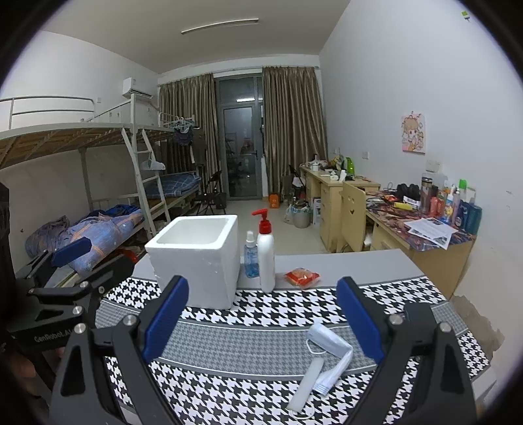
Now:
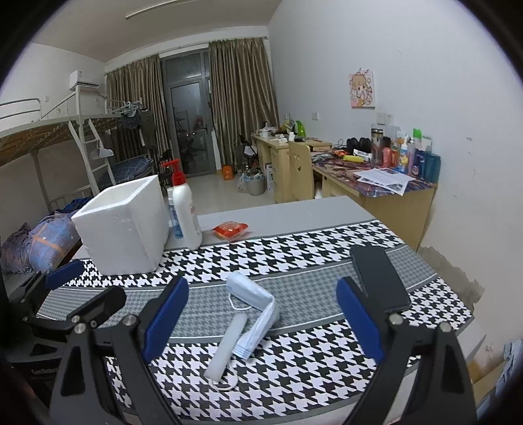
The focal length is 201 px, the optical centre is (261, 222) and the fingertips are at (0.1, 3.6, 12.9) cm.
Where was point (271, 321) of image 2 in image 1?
[346, 366]
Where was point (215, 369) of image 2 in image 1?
[297, 403]
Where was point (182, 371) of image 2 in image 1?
[264, 404]
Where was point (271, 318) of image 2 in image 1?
[347, 363]
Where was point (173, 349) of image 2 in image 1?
[255, 385]
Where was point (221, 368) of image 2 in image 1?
[302, 402]
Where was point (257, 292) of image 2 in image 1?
[337, 342]
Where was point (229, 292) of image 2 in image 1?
[307, 338]
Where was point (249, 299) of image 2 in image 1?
[328, 346]
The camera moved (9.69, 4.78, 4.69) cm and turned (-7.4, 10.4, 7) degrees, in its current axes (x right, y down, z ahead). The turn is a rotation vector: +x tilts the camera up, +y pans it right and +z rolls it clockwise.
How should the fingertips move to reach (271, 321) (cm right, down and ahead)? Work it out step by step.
Same point in image 1: (346, 366)
Lens distortion: too large to triangulate
Depth by eye ≈ 23.1 cm
Right of the camera ≈ 1.2 cm
Down from the camera ≈ 12.5 cm
Offset = (right, down, depth) - fingertips = (1.2, 12.5, 23.1) - (0.1, 3.6, 12.9) = (1.1, 8.9, 10.2) cm
Between the fingers? no
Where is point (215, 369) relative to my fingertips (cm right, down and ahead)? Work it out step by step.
Same point in image 1: (297, 403)
Lens distortion: too large to triangulate
Depth by eye ≈ 18.5 cm
Right of the camera ≈ -5.5 cm
Down from the camera ≈ 17.3 cm
Offset = (right, down, depth) - fingertips = (-5.5, 17.3, 18.5) - (0.1, 3.6, 12.9) = (-5.6, 13.7, 5.6) cm
Between the fingers? no
